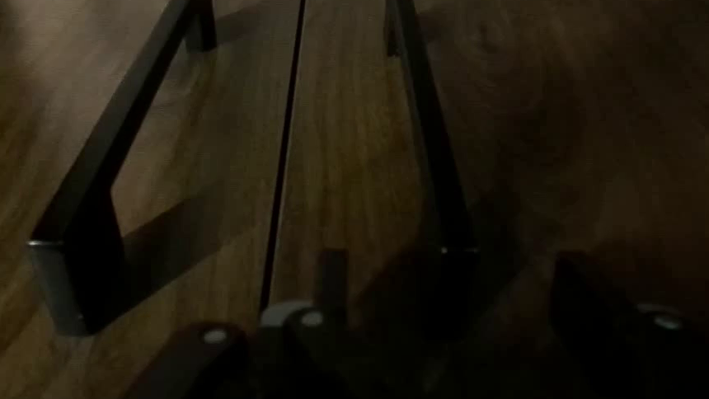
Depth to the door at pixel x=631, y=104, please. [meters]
0.290 m
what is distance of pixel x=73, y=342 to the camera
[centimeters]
16.5 cm
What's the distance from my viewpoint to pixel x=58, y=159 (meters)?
0.234 m
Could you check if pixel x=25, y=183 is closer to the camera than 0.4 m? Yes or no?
yes
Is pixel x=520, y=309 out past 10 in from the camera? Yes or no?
no
